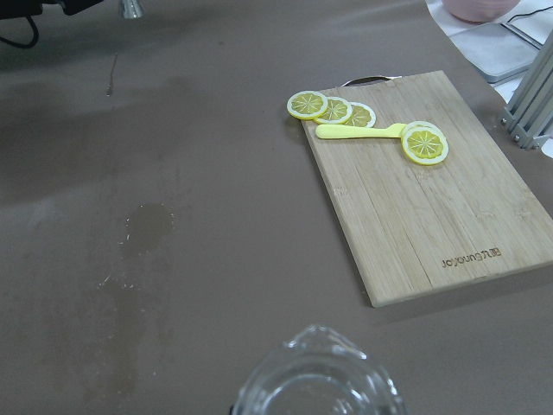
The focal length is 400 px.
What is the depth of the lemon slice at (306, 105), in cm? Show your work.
True size ≈ 5.8 cm
Edges: (287, 105), (327, 105)
Size in the image = 327 - 287 = 40 px
Depth = focal length * true size / size in the image = 400 * 5.8 / 40 = 58.0 cm
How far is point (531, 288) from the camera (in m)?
0.436
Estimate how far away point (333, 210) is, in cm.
49.4
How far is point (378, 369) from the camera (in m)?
0.388
